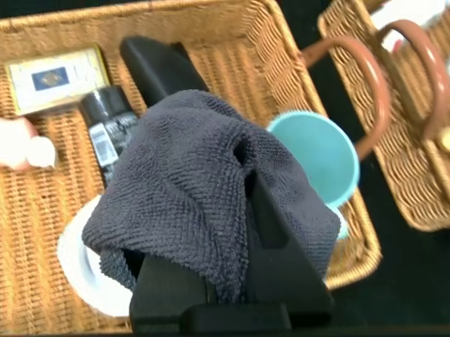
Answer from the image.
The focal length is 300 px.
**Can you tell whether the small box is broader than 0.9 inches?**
Yes

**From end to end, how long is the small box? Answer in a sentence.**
Tip to tip, the small box measures about 3.7 inches.

